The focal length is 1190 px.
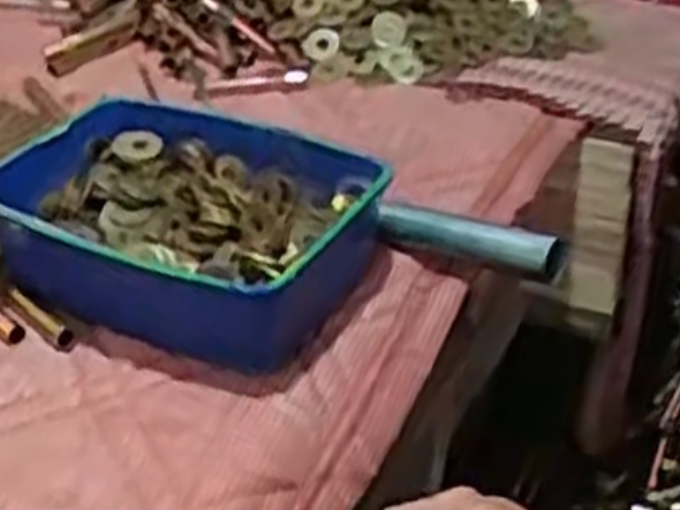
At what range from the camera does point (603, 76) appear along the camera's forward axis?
36.08 inches

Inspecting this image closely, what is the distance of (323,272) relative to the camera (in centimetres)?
65.3

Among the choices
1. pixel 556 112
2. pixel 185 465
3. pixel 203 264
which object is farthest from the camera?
pixel 556 112

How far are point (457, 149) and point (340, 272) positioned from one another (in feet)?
0.519

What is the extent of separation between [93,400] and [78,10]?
485 millimetres

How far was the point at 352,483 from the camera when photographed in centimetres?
58.4

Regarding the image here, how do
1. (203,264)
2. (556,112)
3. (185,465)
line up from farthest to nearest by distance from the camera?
1. (556,112)
2. (203,264)
3. (185,465)

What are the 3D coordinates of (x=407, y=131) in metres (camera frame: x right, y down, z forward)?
(0.044, -0.081, 0.781)

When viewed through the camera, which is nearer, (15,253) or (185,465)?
(185,465)

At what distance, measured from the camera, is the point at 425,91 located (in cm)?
83.1

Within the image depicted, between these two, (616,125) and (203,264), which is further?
(616,125)

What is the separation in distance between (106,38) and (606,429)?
545 mm

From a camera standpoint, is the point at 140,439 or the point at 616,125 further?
the point at 616,125

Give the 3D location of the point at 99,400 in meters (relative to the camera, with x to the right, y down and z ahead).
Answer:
(-0.119, 0.072, 0.582)

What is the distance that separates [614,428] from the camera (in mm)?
1066

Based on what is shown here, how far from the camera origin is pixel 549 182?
842 millimetres

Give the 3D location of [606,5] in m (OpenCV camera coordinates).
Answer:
(0.241, -0.226, 1.086)

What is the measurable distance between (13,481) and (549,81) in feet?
1.775

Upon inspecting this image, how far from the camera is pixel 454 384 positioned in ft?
2.894

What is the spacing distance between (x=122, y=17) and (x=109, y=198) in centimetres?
30.2

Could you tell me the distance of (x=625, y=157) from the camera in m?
0.854

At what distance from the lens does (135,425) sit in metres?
0.565

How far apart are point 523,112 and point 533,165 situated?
6.3 cm
